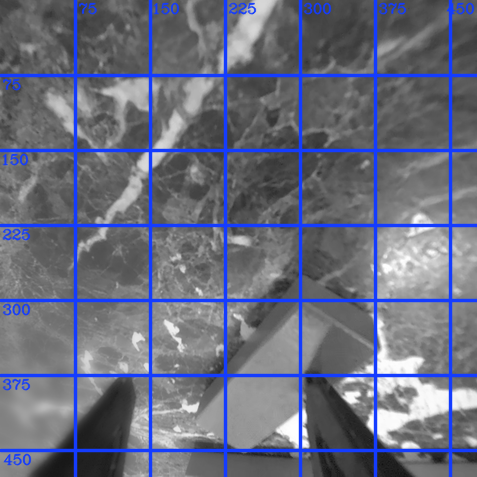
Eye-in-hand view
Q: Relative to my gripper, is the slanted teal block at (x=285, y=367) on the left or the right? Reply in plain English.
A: With respect to the fingers, the slanted teal block at (x=285, y=367) is located on the right.
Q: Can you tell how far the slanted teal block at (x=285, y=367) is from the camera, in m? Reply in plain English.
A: The camera sees the slanted teal block at (x=285, y=367) at a depth of 0.096 m.
